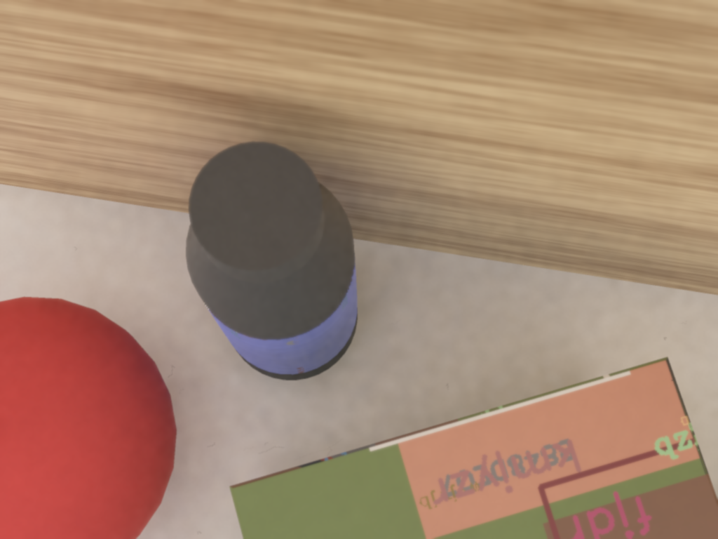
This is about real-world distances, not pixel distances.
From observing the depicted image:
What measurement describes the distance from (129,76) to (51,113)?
0.155 ft

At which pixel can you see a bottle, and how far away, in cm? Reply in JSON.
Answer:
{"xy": [273, 260], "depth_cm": 28.0}

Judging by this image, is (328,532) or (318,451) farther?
(318,451)

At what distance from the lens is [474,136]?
0.300 metres

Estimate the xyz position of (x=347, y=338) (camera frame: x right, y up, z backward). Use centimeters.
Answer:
(-0.4, -2.1, -39.2)

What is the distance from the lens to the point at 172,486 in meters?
0.401

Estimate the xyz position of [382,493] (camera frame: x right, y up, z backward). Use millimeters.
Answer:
(6, -57, -322)

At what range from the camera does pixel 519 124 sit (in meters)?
0.287

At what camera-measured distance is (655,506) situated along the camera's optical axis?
320mm

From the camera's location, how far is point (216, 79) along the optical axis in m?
0.291

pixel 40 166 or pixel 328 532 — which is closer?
pixel 328 532

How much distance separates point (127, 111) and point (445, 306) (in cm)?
13.6

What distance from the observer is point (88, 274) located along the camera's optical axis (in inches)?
16.40

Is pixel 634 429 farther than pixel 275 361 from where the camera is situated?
No

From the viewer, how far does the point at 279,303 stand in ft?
1.004

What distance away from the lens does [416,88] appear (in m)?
0.276

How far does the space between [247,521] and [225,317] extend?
0.171ft
